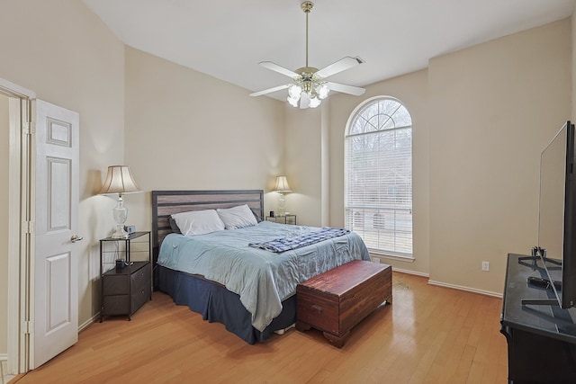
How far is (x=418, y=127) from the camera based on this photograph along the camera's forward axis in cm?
429

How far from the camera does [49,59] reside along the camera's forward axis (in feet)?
7.65

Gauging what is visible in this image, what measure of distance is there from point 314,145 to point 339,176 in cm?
78

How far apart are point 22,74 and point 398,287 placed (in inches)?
178

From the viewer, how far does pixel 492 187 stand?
3.43 m

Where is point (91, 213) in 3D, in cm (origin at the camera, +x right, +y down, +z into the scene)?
(-206, 23, 288)

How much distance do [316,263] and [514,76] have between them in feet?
10.6

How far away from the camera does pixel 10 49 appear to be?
77.9 inches

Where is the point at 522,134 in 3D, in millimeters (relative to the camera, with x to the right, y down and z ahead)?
(2754, -677, 3230)

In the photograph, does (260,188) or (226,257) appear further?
(260,188)

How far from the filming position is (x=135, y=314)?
3014 millimetres

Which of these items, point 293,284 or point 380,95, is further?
point 380,95

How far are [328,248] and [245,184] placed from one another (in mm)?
2458

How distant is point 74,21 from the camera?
8.50 feet

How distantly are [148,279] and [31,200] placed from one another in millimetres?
1555

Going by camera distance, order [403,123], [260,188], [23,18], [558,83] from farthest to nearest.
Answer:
1. [260,188]
2. [403,123]
3. [558,83]
4. [23,18]

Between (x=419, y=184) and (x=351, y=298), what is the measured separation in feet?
8.42

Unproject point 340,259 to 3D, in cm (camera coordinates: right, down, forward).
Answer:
(62, 80, 325)

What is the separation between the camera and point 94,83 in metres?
2.90

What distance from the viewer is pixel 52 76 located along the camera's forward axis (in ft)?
7.77

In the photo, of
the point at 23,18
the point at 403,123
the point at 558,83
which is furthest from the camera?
the point at 403,123

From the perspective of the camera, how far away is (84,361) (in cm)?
220

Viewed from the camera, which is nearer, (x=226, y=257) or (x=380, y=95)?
(x=226, y=257)
